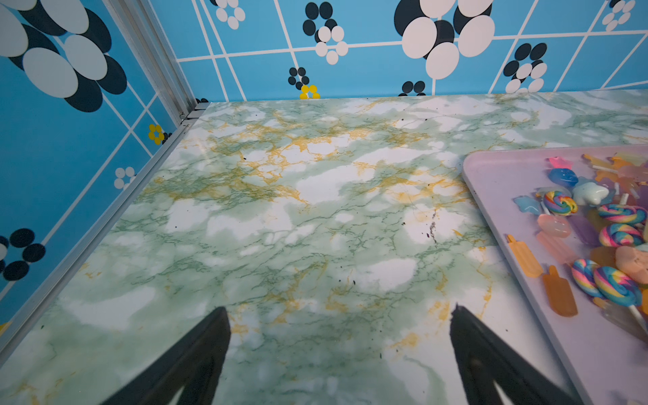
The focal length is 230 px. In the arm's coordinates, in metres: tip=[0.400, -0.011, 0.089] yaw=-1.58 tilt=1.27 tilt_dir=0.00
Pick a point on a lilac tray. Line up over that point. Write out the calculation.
Lilac tray: pixel (604, 356)
Where the gripper would land: (338, 364)
Offset right in the image ≈ 0.173 m
Offset up in the image ≈ 0.002 m
Image right, in the arm's axes = (cos(yaw), sin(yaw)) = (cos(-1.58), sin(-1.58)) = (-0.009, -1.000)
Image up, in the arm's axes = (-sin(yaw), cos(yaw)) = (1.000, -0.009)
Move = offset right · image right + offset up · image up = 0.173 · (-0.009, -1.000) + 0.002 · (1.000, -0.009) = (0.000, -0.173) m
New position = tip + move = (0.400, -0.011) + (0.000, -0.173) = (0.400, -0.184) m
Distance to move = √(0.000² + (-0.173)²) = 0.173 m
Lined up to begin with (within 0.02 m)? 0.173 ≥ 0.02, so no
